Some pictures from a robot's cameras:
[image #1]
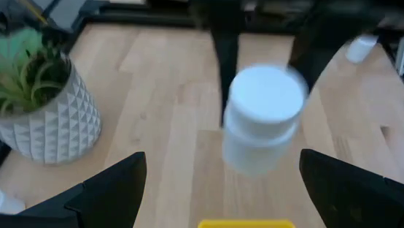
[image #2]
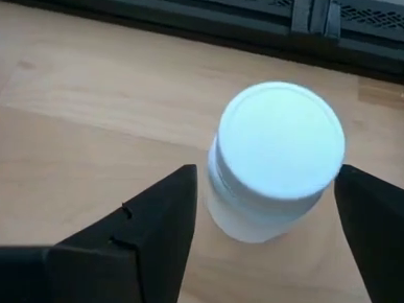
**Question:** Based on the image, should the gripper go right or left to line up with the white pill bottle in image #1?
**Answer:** Right

